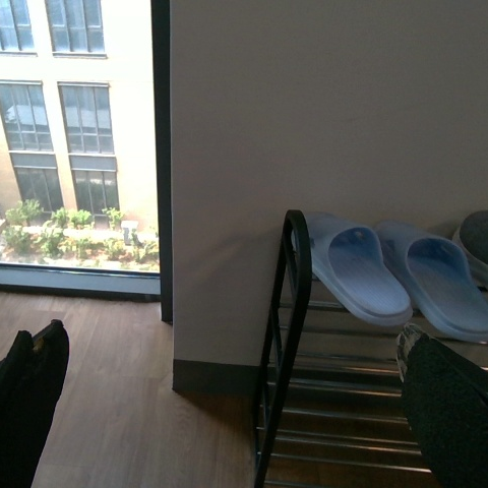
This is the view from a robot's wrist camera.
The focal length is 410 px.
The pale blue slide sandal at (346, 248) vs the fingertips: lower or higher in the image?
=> In the image, the pale blue slide sandal at (346, 248) appears higher than the fingertips.
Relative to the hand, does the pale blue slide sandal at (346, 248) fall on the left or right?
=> Pretty sure it's right.
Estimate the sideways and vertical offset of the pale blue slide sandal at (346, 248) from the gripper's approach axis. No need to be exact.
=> It's 7 in to the right and 7 in down in the gripper's frame.
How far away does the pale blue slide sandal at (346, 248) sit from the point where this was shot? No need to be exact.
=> It's roughly 20 in from the lens.
